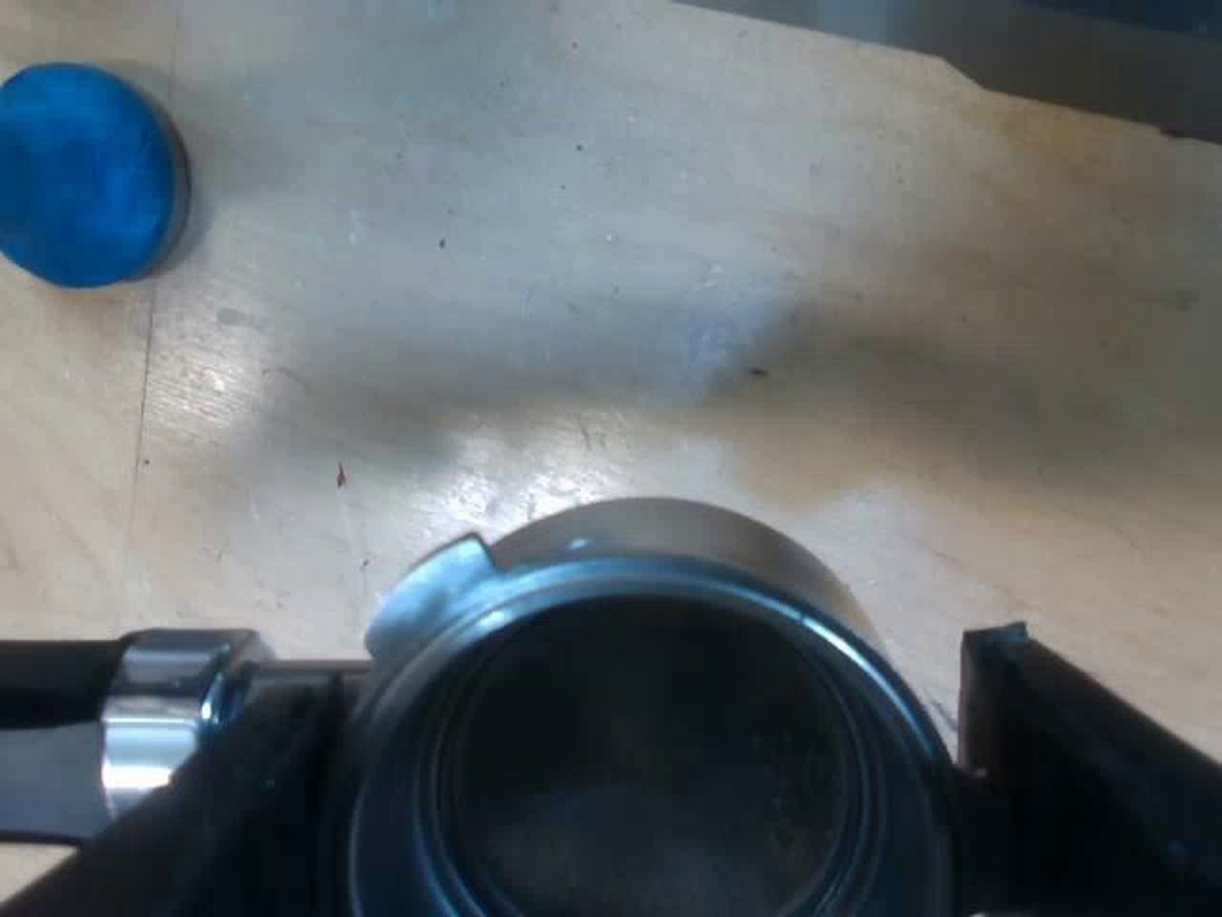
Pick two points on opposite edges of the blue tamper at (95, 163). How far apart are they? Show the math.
Physical span ≈ 4.8 cm
Edge pixels: (95, 67), (95, 287)
Span in pixels = 287 - 67 = 220 px
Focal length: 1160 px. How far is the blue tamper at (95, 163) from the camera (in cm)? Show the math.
Depth = focal length · physical span / span in pixels = 1160 · 4.8 / 220 = 25.3 cm
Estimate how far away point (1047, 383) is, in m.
0.239
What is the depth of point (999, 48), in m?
0.207
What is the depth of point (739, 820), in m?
0.128
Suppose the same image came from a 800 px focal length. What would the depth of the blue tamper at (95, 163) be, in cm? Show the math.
Depth = focal length · physical span / span in pixels = 800 · 4.8 / 220 = 17.5 cm
